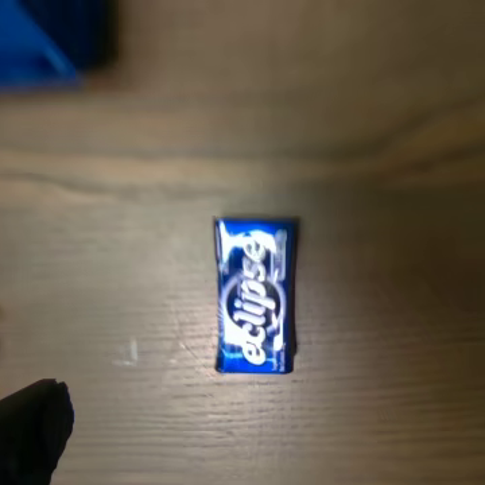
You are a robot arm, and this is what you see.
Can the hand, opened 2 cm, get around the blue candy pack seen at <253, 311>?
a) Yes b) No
b) No
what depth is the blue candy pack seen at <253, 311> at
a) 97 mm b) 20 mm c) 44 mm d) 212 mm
d) 212 mm
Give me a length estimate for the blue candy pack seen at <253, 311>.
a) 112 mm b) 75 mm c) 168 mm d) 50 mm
b) 75 mm
